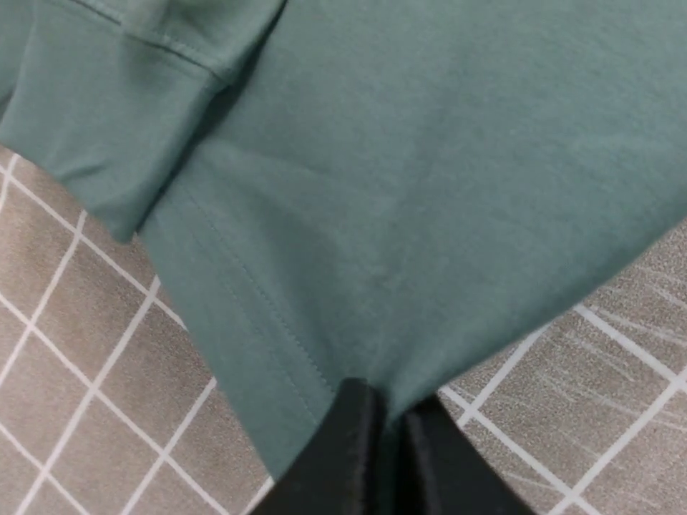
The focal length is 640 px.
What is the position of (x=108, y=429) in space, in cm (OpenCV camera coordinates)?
(-9.4, 6.9, 26.5)

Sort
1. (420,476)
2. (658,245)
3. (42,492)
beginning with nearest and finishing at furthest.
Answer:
(420,476)
(658,245)
(42,492)

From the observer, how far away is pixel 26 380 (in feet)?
0.91

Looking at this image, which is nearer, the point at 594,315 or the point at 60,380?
the point at 594,315

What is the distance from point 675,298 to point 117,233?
19.4 centimetres

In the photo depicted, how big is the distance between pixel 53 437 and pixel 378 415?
0.22m

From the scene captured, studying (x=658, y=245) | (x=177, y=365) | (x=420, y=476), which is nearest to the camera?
(x=420, y=476)

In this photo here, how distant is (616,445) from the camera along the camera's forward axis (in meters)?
0.19

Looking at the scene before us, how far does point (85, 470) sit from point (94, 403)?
0.03 meters

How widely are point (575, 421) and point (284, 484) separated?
5.60 inches

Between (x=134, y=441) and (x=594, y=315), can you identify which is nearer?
(x=594, y=315)

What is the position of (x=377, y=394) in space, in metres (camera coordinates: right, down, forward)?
(0.006, 0.023, 0.108)

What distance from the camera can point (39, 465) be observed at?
28.0 centimetres

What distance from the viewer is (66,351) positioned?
268 mm

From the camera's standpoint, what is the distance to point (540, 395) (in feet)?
0.66

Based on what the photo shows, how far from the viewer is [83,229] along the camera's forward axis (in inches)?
10.19

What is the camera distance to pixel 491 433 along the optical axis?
0.680 ft

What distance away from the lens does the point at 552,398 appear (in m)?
0.20

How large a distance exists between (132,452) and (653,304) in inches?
7.89

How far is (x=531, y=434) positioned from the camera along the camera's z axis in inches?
7.96

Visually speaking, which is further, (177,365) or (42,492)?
(42,492)

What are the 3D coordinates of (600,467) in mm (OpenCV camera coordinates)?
(79, 65, 196)
